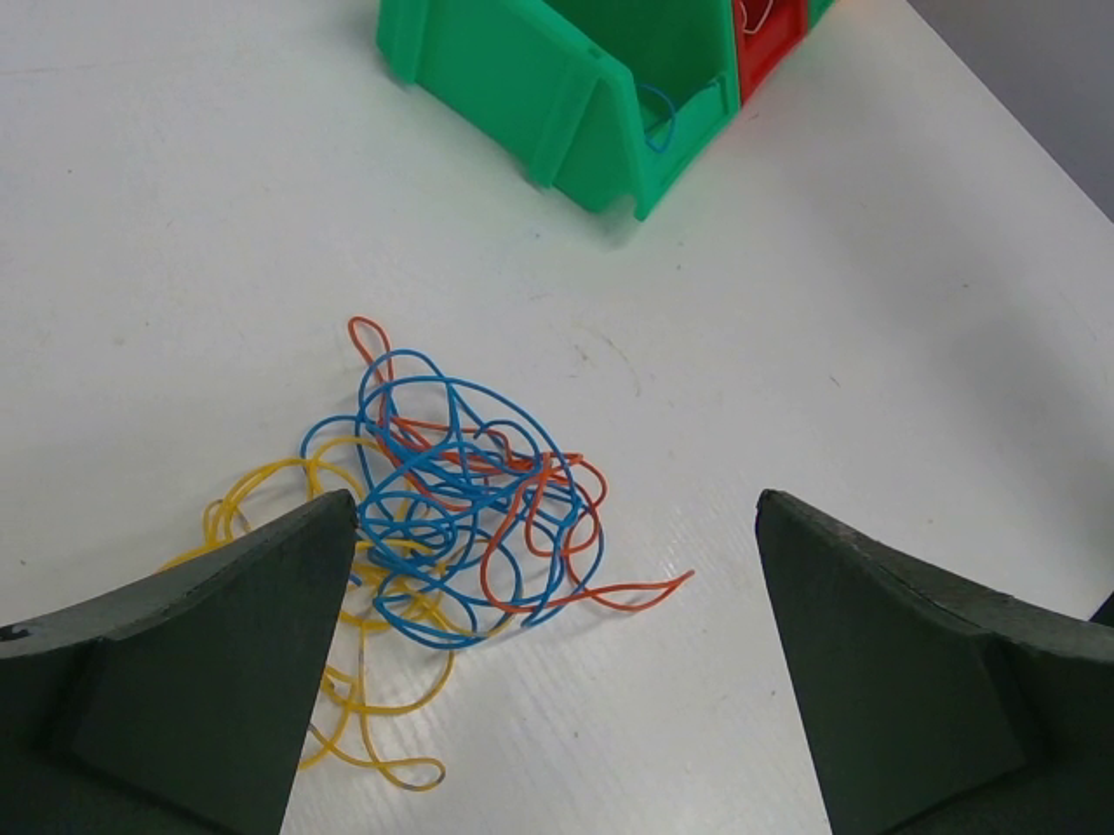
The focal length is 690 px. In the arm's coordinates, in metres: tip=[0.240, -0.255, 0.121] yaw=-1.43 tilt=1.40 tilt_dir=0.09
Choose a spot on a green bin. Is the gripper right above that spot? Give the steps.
Green bin: at (604, 94)
Where the gripper would land: (478, 599)
Error right in the image ≈ 0.036 m
Error up in the image ≈ 0.219 m
Image right, in the arm's axes = (cos(yaw), sin(yaw)) = (cos(-1.43), sin(-1.43)) = (0.140, -0.990)
Image up, in the arm's axes = (-sin(yaw), cos(yaw)) = (0.990, 0.140)
Move = error right × image right + error up × image up = 0.036 × (0.140, -0.990) + 0.219 × (0.990, 0.140) = (0.222, -0.005) m
Target = tip + move = (0.240, -0.255) + (0.222, -0.005) = (0.462, -0.260) m
Distance to move = √(0.222² + (-0.005)²) = 0.222 m
Lined up (within 0.02 m)? 0.222 ≥ 0.02, so no
